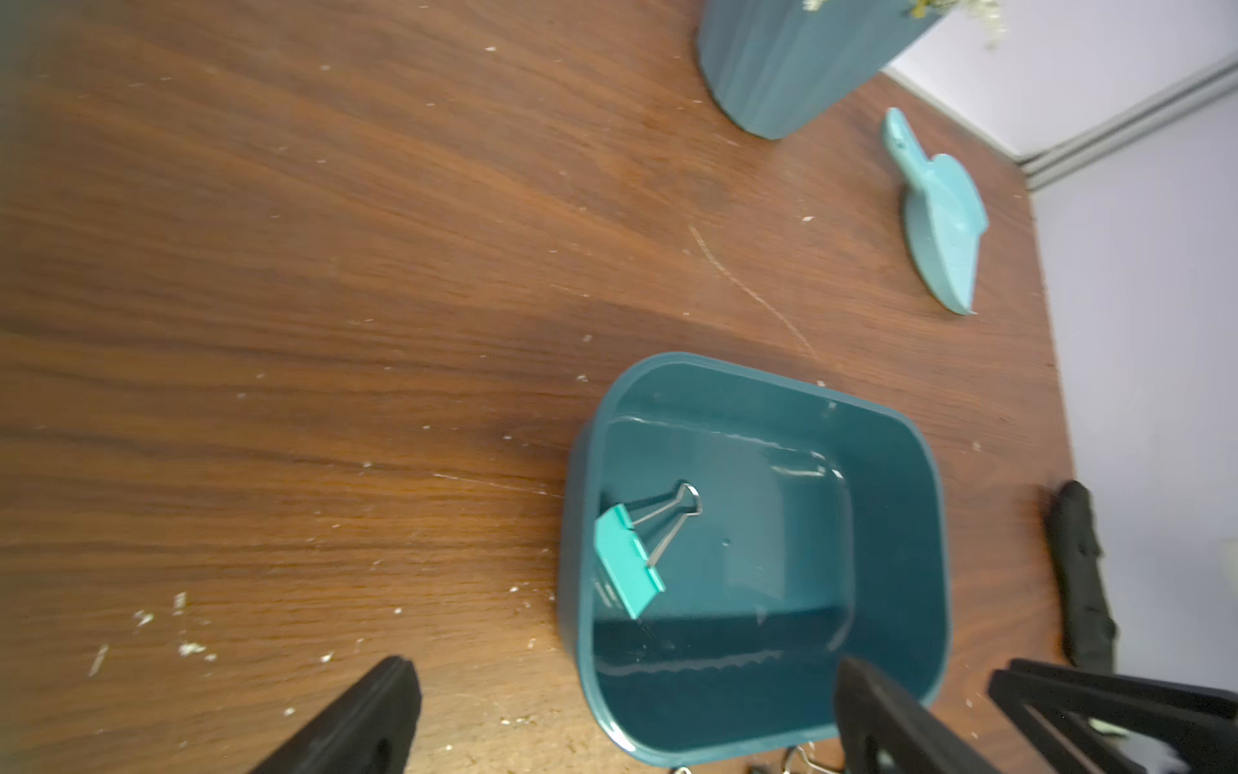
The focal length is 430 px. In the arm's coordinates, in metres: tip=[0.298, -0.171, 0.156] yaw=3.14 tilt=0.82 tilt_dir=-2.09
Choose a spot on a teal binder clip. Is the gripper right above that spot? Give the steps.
Teal binder clip: pixel (625, 560)
Spot straight below the gripper: (488, 582)
Offset right in the picture: about 0.069 m
Offset up in the picture: about 0.008 m
Picture right, in the arm's axes = (cos(yaw), sin(yaw)) = (cos(3.14), sin(3.14)) = (-1.000, 0.002)
Picture up, in the arm's axes = (-sin(yaw), cos(yaw)) = (-0.002, -1.000)
Move = offset right * picture right + offset up * picture up = 0.069 * (-1.000, 0.002) + 0.008 * (-0.002, -1.000) = (-0.069, -0.008) m
New position = tip + move = (0.298, -0.171) + (-0.069, -0.008) = (0.229, -0.179) m
Distance to move = sqrt((-0.069)^2 + (-0.008)^2) = 0.069 m
Lined up (within 0.02 m)? 0.069 >= 0.02, so no
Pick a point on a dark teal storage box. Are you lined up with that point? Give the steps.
Dark teal storage box: pixel (806, 573)
Spot straight below the gripper: (488, 582)
Offset right in the picture: about 0.215 m
Offset up in the picture: about -0.007 m, ignoring height (the point only appears above the landing spot because of the viewpoint)
Picture right, in the arm's axes = (cos(yaw), sin(yaw)) = (cos(3.14), sin(3.14)) = (-1.000, 0.002)
Picture up, in the arm's axes = (-sin(yaw), cos(yaw)) = (-0.002, -1.000)
Move = offset right * picture right + offset up * picture up = 0.215 * (-1.000, 0.002) + (-0.007) * (-0.002, -1.000) = (-0.215, 0.007) m
New position = tip + move = (0.298, -0.171) + (-0.215, 0.007) = (0.083, -0.164) m
Distance to move = sqrt((-0.215)^2 + 0.007^2) = 0.215 m
Lined up (within 0.02 m)? 0.215 >= 0.02, so no
